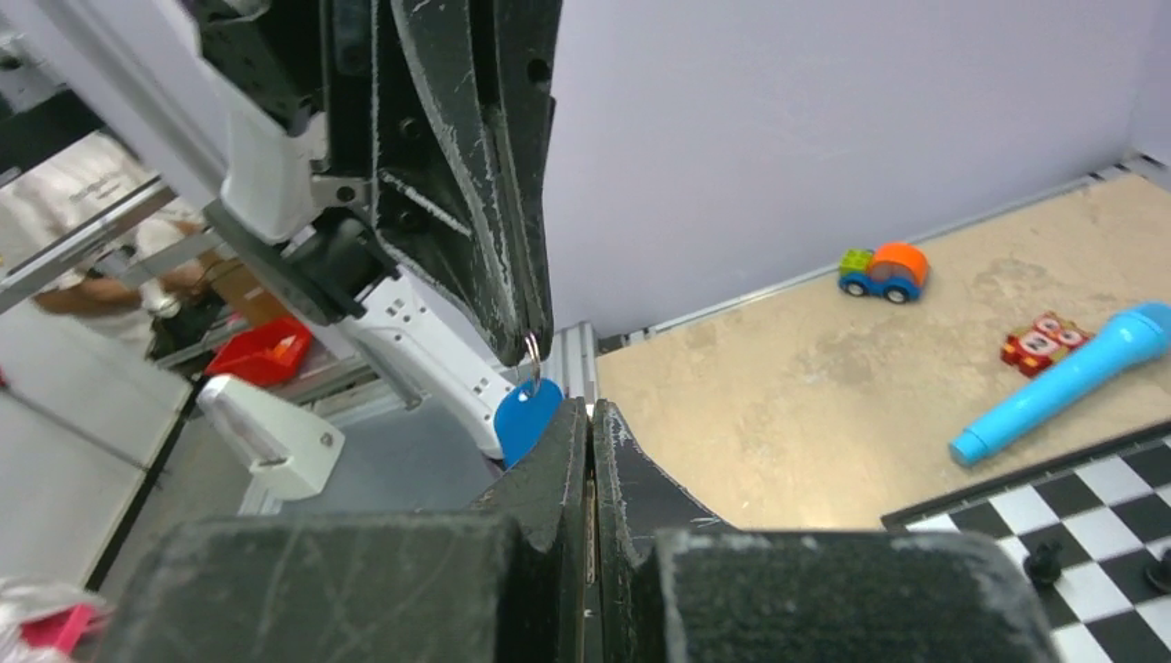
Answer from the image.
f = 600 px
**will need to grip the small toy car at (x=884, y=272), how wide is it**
roughly 6 centimeters

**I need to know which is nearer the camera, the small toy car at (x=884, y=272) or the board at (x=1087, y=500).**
the board

